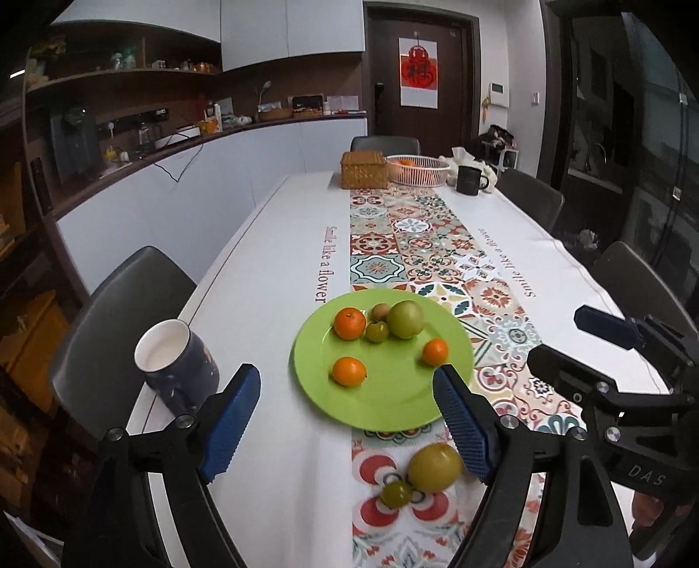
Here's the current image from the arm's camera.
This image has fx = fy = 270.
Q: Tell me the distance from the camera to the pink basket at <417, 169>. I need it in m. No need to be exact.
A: 0.83
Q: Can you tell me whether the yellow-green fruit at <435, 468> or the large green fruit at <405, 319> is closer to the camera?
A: yellow-green fruit
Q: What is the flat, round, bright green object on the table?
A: It is a plate.
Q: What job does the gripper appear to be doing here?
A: It seems to be moving fruit onto or off the plate.
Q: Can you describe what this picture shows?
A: A pair of black grippers with blue pads reaches over a long white dining table with a patterned runner, a plate of fruit, mugs and baskets, with kitchen cabinets and a dark door behind.
